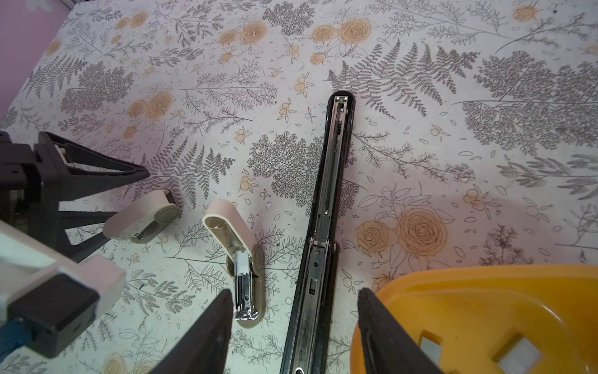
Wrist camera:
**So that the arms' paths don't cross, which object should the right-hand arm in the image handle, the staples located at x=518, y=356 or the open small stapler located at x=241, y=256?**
the staples

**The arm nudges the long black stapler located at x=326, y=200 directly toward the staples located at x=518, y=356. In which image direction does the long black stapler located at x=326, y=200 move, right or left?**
right

